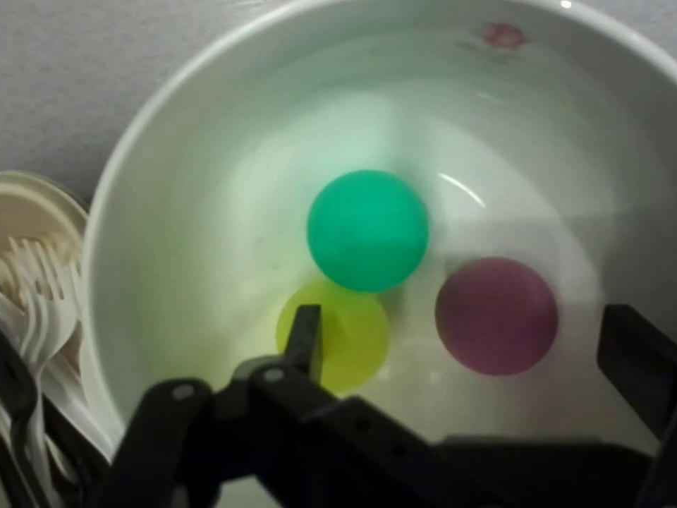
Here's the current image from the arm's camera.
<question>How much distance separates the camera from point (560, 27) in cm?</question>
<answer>10.6 centimeters</answer>
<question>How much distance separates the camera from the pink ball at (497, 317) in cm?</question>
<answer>18.4 centimeters</answer>
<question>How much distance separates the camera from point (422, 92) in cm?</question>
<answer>15.6 centimeters</answer>
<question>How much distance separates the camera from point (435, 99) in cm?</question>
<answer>15.8 centimeters</answer>
